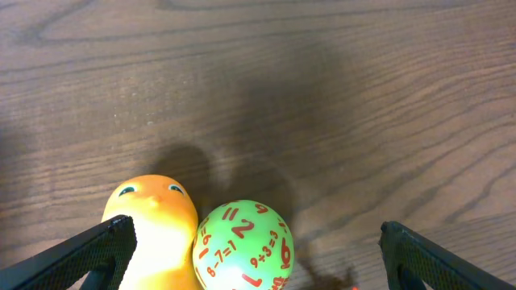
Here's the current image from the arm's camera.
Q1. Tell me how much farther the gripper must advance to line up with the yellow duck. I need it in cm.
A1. 5.6cm

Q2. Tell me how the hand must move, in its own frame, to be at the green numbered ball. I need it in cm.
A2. left: 0.7cm, down: 4.4cm, forward: 3.4cm

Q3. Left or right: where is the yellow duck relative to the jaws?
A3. left

